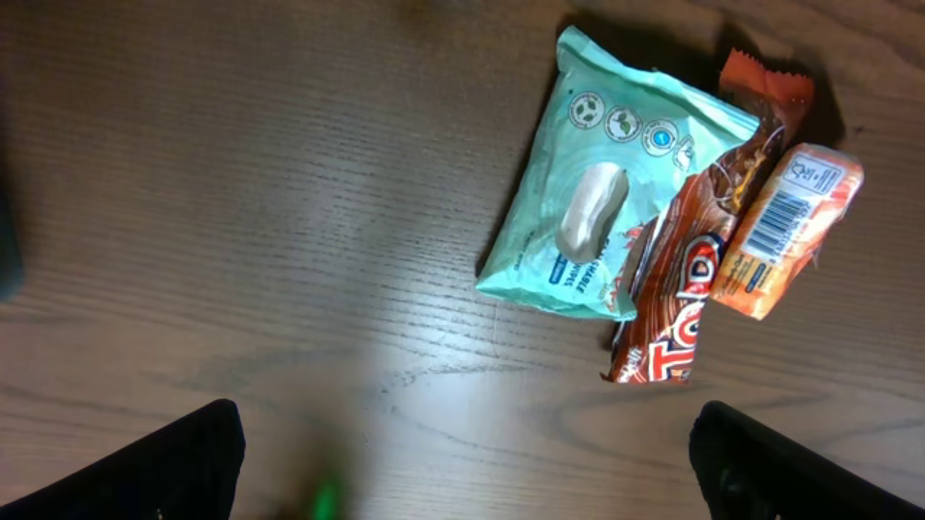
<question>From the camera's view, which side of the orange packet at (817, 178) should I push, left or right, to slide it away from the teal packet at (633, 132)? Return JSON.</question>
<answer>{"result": "left"}</answer>
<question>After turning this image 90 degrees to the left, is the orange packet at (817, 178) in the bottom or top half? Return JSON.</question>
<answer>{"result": "top"}</answer>
